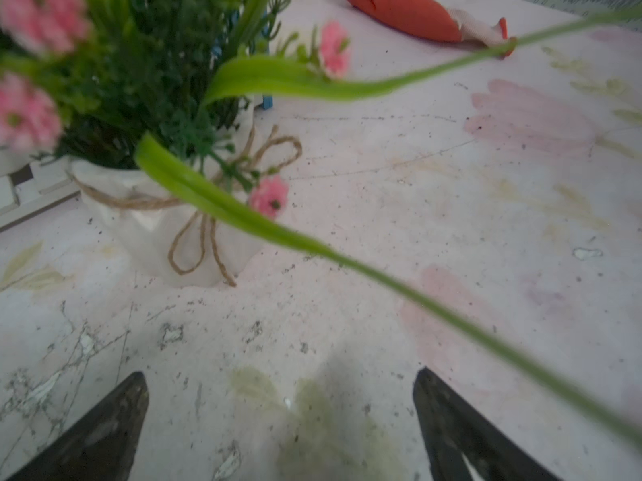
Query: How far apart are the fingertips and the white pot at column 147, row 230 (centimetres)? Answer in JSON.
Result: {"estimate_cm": 7}
